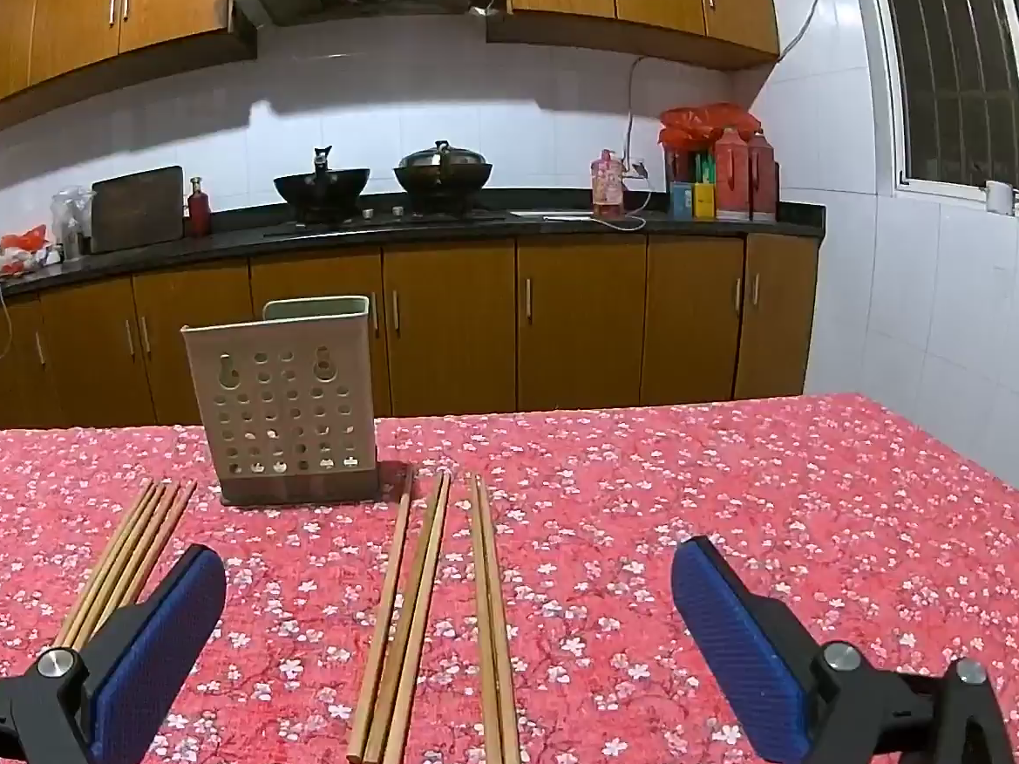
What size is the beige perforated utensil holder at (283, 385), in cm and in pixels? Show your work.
Physical span ≈ 15.5 cm
Opposite edges: (274, 301), (285, 503)
Apparent span = √((285 - 274)² + (503 - 301)²) = 202 px
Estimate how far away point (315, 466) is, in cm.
38.7
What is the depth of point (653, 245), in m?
1.507
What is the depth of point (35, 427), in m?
1.453
